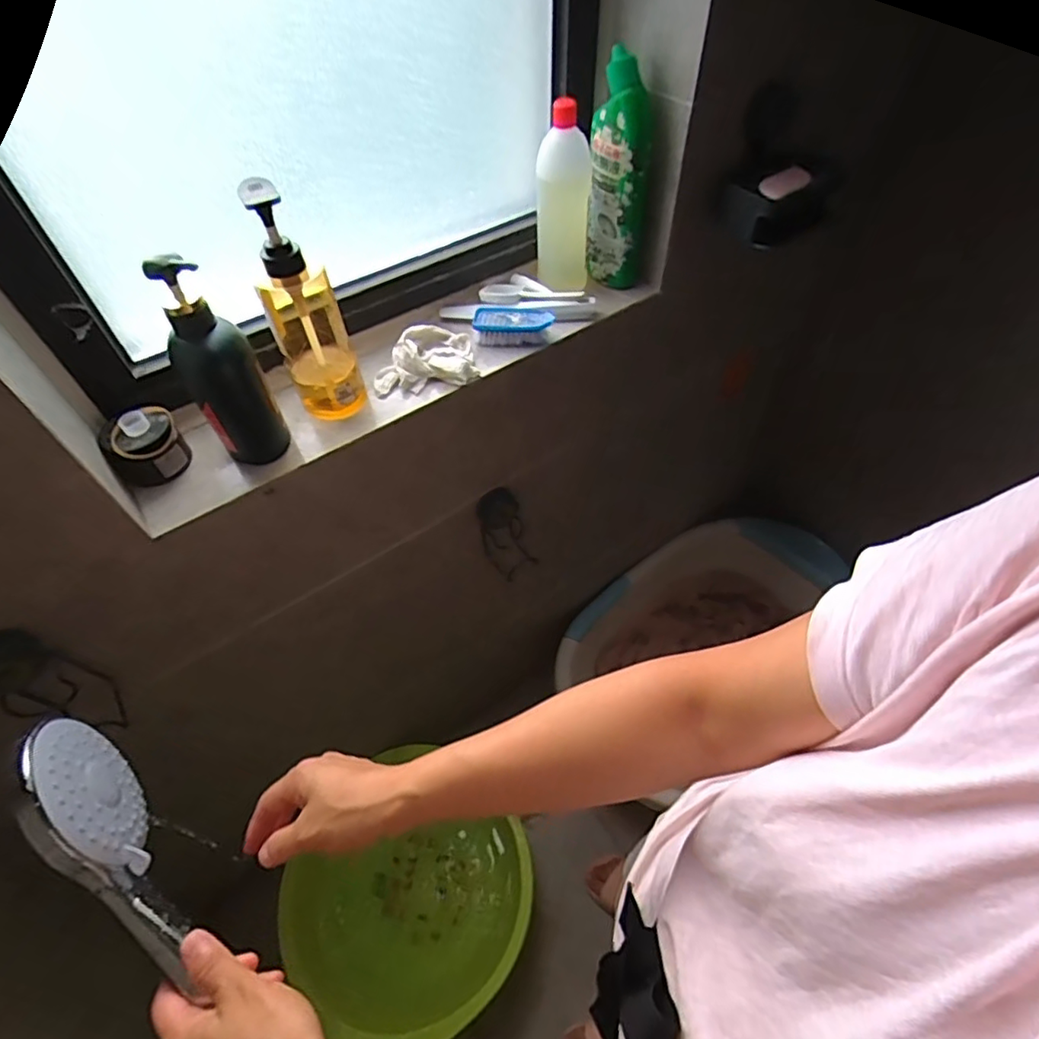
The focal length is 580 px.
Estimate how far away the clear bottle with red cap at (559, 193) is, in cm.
69.0
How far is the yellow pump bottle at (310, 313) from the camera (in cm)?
56.3
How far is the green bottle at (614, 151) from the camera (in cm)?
67.7
